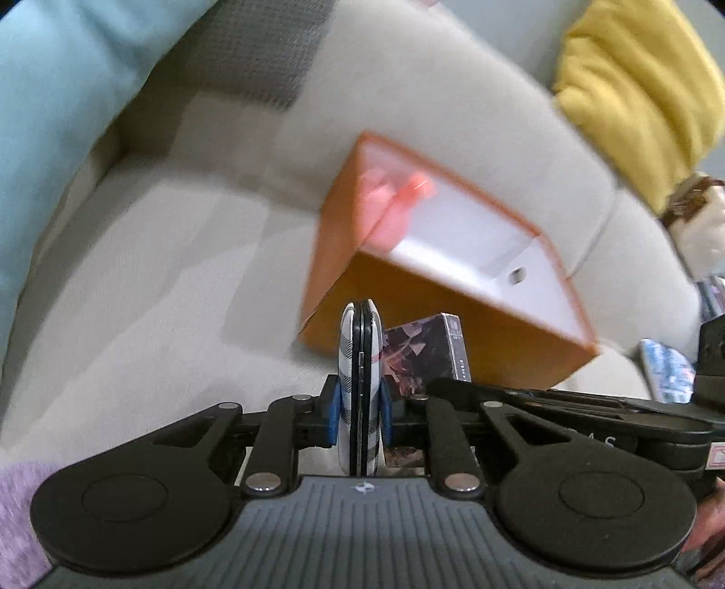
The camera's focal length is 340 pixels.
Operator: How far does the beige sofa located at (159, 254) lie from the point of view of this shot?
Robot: Roughly 26.9 centimeters from the viewpoint.
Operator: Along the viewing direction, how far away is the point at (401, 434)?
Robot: It's roughly 9.5 centimeters from the lens.
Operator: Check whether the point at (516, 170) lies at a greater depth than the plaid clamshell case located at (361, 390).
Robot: Yes
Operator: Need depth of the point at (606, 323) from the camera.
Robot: 57.8 centimeters from the camera.
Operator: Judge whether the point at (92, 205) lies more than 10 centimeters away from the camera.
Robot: Yes
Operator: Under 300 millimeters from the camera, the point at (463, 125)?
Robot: No
